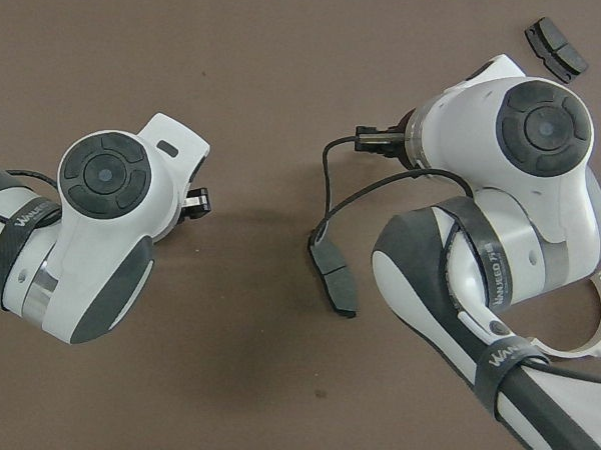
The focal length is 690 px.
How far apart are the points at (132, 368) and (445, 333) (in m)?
0.45
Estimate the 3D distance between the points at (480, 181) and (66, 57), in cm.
56.0
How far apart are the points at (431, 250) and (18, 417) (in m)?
0.56
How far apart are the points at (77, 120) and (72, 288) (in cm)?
39.6
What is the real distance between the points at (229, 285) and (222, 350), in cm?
8.1
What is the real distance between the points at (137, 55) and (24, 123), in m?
0.17
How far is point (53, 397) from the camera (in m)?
0.85
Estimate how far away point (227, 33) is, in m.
0.91
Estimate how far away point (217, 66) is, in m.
0.90
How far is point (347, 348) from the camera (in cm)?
85.5
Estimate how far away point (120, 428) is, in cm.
84.8
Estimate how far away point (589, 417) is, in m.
0.42
